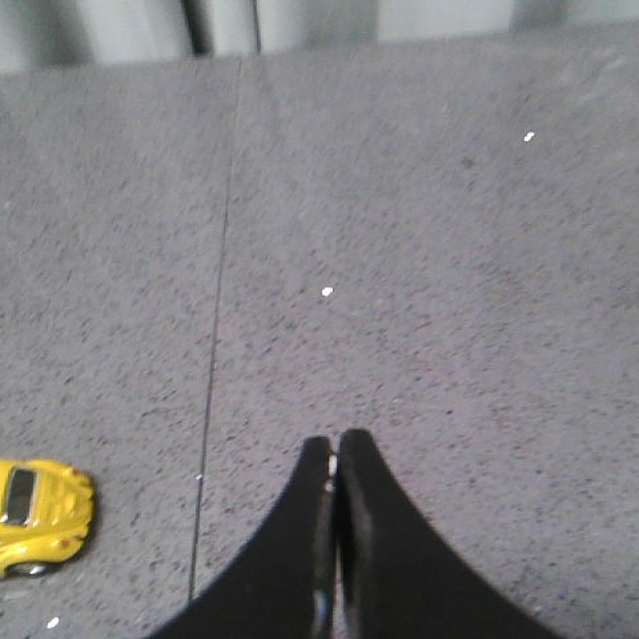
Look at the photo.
### What's the distance from the claw tips to the yellow beetle at <0, 518>? Answer in m. Roughly is fine.
0.21 m

